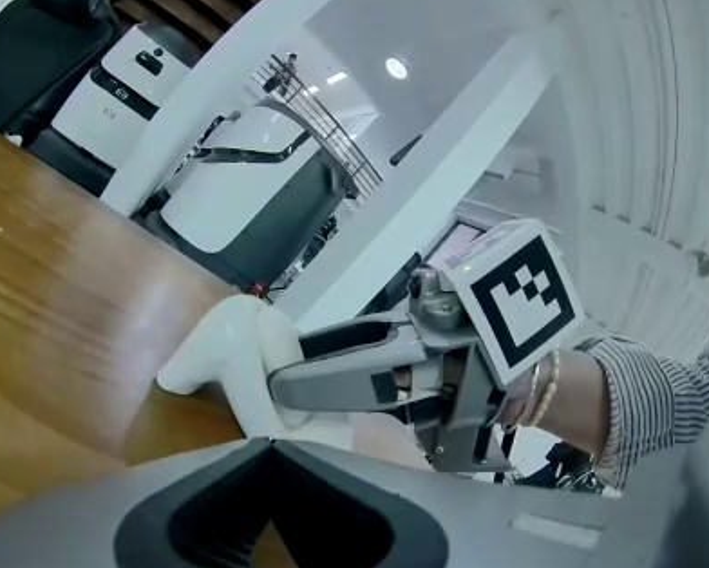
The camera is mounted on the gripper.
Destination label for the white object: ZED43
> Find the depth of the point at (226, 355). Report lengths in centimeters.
15.5 cm
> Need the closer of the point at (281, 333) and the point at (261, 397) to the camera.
the point at (261, 397)
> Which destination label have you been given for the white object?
The destination label for the white object is ZED43.
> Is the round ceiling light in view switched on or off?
Switched on
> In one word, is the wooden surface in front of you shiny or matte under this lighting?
Shiny
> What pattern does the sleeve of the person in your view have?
The sleeve has dark and light stripes.
